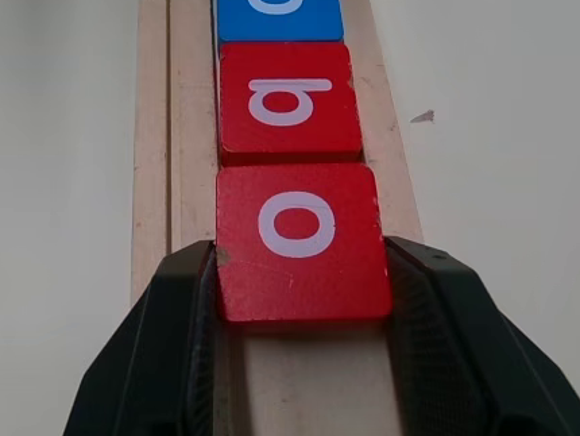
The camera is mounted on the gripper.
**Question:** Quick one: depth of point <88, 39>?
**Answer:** 14.6 cm or so.

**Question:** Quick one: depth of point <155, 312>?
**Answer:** 7.3 cm or so.

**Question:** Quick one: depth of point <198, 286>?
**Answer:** 7.9 cm or so.

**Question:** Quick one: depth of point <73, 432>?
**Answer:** 5.9 cm or so.

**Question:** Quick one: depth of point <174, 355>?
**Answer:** 6.5 cm or so.

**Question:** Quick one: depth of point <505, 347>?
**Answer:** 6.9 cm or so.

